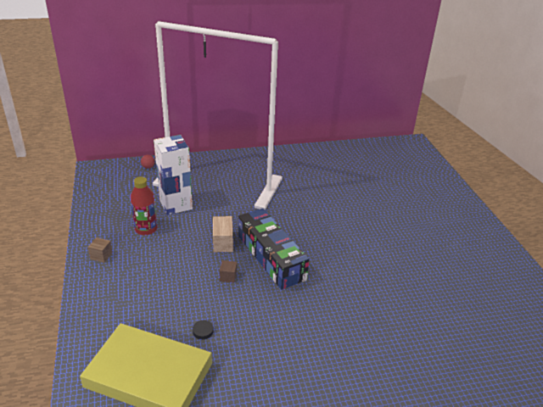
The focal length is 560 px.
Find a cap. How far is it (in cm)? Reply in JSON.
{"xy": [203, 330], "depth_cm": 114.0}
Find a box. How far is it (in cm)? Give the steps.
Location: (173, 174)
Edge pixels: (170, 136), (178, 211)
Size in the image = sqrt((178 - 170)^2 + (211 - 136)^2) = 75 px
True size: about 20.0 cm
Depth = focal length * true size / size in the image = 560 * 20.0 / 75 = 149.3 cm
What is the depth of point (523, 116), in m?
3.306
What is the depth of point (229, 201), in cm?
152.2
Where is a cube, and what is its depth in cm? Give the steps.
Location: (228, 271)
Edge pixels: (227, 282), (229, 261)
Size in the image = sqrt((229 - 227)^2 + (282 - 261)^2) = 21 px
True size: about 4.8 cm
Depth = focal length * true size / size in the image = 560 * 4.8 / 21 = 128.0 cm
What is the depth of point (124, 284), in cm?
125.3
